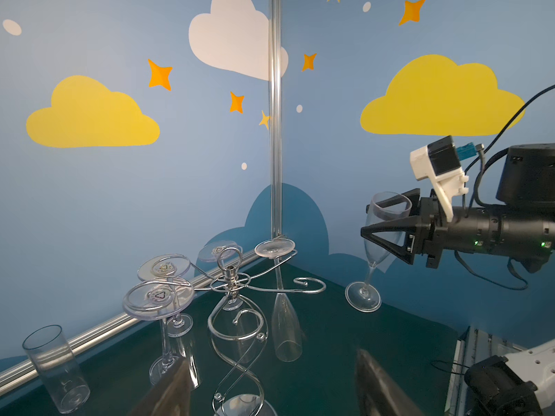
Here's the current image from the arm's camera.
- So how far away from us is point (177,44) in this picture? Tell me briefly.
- Looks like 629 mm.
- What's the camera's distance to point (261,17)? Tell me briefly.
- Maybe 832 mm.
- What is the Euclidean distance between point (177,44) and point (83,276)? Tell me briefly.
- About 585 mm, straight-line.
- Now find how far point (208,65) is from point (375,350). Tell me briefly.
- I get 873 mm.
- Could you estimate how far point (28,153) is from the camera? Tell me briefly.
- 441 mm from the camera.
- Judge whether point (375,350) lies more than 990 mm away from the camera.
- No
